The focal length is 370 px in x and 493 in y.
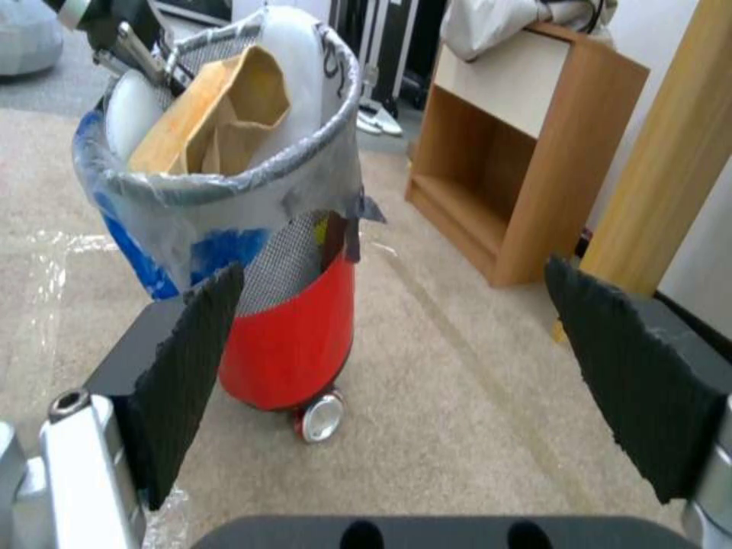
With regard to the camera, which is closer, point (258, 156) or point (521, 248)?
point (258, 156)

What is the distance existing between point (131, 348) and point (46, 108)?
4.191 ft

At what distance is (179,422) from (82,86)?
149.7cm

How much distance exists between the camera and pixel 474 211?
1.055 meters

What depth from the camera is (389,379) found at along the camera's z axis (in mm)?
609

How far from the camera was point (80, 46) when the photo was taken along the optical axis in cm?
152.6

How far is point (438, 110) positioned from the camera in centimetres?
111.2

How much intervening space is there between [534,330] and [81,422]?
2.891 ft

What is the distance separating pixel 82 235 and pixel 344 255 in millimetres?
570

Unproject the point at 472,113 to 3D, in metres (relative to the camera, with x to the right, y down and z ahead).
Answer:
(0.334, -0.386, 1.177)

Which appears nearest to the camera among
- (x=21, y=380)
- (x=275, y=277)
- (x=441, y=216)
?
(x=275, y=277)

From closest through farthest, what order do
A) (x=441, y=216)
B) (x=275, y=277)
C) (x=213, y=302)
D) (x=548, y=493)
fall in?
(x=213, y=302), (x=275, y=277), (x=548, y=493), (x=441, y=216)

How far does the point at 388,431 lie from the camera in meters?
0.537

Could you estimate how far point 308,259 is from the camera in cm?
35.3

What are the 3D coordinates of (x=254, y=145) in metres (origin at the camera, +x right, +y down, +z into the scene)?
(-0.116, -0.101, 0.380)

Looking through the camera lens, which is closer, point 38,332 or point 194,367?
point 194,367

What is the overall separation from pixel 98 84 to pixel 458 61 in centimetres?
117.9

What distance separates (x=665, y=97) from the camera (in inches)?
25.00

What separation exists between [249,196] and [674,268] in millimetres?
1197

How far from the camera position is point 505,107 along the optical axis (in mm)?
863

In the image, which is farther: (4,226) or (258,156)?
(4,226)

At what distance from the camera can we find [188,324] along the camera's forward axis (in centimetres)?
8.8

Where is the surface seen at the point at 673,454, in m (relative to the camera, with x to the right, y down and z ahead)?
(0.066, 0.029, 0.079)
